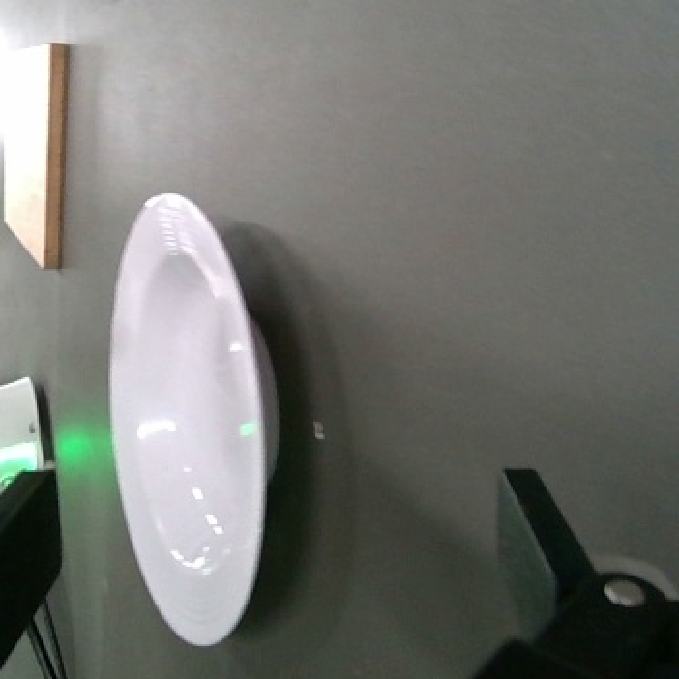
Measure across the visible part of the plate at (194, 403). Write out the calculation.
Physical size: about 20.3 cm
Edges: (193, 204), (193, 643)
Size in the image = 643 - 204 = 439 px
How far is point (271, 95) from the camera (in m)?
0.354
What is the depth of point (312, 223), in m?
0.320
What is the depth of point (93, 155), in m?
0.656
